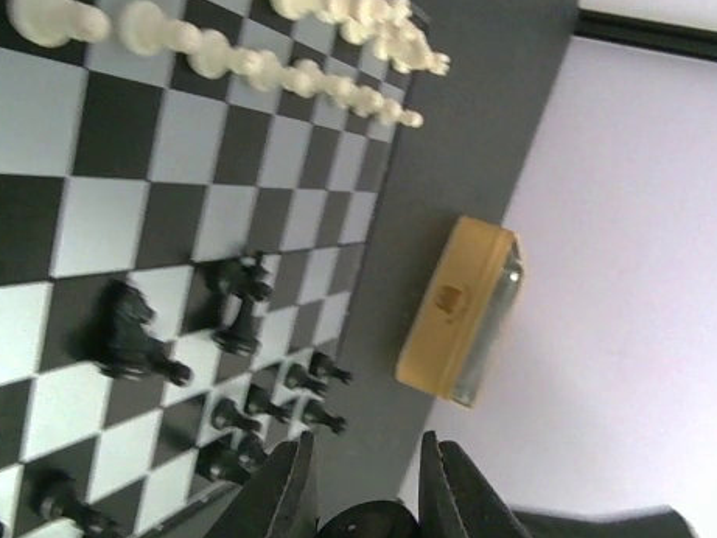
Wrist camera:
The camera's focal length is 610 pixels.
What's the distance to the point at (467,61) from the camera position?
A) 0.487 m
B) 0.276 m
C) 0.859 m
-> A
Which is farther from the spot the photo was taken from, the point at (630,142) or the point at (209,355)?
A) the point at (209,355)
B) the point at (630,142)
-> B
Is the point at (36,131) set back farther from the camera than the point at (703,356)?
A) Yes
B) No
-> B
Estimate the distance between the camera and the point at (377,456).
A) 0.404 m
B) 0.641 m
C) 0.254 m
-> B
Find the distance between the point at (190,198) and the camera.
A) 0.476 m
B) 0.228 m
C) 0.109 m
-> B
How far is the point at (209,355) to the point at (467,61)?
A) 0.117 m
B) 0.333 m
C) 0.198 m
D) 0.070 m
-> B
